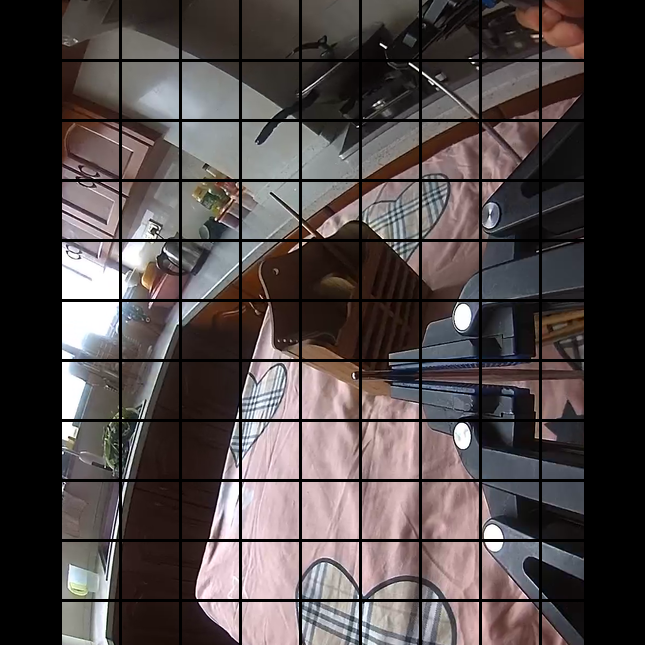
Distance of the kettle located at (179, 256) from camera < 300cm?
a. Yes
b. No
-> a
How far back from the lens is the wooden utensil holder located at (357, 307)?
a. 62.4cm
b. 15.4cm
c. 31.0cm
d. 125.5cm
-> c
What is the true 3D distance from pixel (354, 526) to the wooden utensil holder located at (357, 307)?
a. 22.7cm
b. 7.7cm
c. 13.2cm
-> a
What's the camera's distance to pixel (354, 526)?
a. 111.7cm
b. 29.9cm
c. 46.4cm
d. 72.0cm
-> b
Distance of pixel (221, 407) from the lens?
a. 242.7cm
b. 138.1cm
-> b
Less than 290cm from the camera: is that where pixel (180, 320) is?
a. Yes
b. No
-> a
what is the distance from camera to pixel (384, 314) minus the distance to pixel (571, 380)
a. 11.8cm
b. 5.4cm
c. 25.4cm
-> a
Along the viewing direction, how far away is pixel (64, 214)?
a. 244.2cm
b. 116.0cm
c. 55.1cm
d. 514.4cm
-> b
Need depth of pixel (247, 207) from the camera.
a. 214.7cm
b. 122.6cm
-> b
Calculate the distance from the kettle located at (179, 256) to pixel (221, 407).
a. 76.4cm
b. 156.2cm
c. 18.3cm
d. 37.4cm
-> a
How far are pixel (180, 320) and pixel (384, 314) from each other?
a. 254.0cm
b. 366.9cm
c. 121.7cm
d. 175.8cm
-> c
